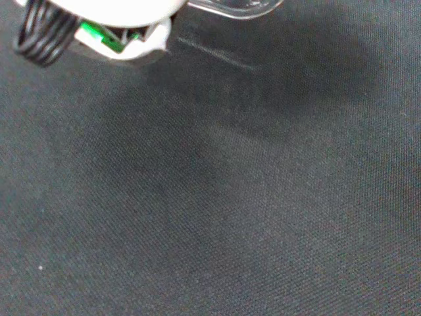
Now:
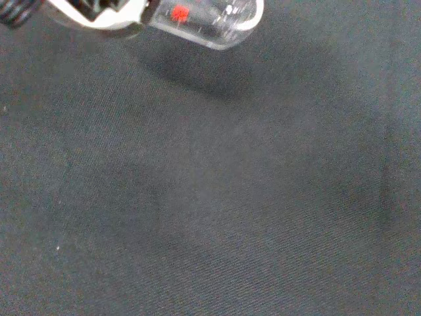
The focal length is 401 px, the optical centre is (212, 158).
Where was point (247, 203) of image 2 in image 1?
[285, 196]
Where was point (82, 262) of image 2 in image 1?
[73, 286]
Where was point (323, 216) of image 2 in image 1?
[393, 206]
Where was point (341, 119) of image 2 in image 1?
[403, 80]
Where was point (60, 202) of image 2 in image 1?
[45, 212]
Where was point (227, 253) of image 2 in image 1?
[264, 263]
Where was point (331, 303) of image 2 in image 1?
out of view
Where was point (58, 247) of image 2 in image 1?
[41, 267]
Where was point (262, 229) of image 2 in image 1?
[309, 229]
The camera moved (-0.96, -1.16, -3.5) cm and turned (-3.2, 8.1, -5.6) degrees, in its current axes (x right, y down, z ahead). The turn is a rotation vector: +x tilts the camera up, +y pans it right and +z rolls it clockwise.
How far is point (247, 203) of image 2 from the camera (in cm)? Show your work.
Same point in image 1: (285, 196)
Lens distortion: small
Corrected for the turn = (285, 196) rotated by (3.2, -8.1, 5.6) degrees = (225, 177)
Disparity in y = 177 - 203 = -26 px
Pixels from centre = 177 - 158 = 19 px
Depth = (focal length * move down - pixels from centre * move ahead) / disparity = (401 * (-1.16) - 19 * (-3.5)) / (-26) = (-465.16 - (-66.5)) / (-26) = -398.66 / (-26) = 15.3 cm
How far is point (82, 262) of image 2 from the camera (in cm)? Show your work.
Same point in image 1: (73, 286)
Lens distortion: small
Corrected for the turn = (73, 286) rotated by (3.2, -8.1, 5.6) degrees = (-3, 251)
Disparity in x = -3 - 82 = -85 px
Pixels from centre = -3 - 212 = -215 px
Depth = (focal length * move right - pixels from centre * move ahead) / disparity = (401 * (-0.96) - (-215) * (-3.5)) / (-85) = (-384.96 - 752.5) / (-85) = -1137.46 / (-85) = 13.4 cm
